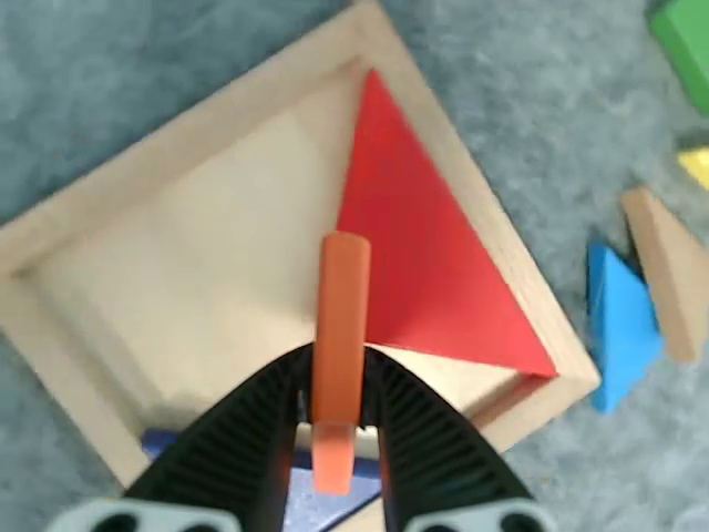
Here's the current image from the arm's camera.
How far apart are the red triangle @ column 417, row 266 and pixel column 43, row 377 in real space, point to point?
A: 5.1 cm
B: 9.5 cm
B
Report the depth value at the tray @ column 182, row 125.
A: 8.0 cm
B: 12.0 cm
B
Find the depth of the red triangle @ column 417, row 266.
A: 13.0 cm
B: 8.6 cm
A
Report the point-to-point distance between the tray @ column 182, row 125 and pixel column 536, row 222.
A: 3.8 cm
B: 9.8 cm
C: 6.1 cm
B
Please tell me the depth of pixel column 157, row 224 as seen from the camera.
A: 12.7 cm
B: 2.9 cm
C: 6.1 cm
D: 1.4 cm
A
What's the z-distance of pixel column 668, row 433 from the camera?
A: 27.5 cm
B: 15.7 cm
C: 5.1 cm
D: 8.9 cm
B
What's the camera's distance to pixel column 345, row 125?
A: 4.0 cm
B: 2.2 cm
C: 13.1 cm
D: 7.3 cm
C
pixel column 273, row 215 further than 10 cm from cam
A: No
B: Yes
B
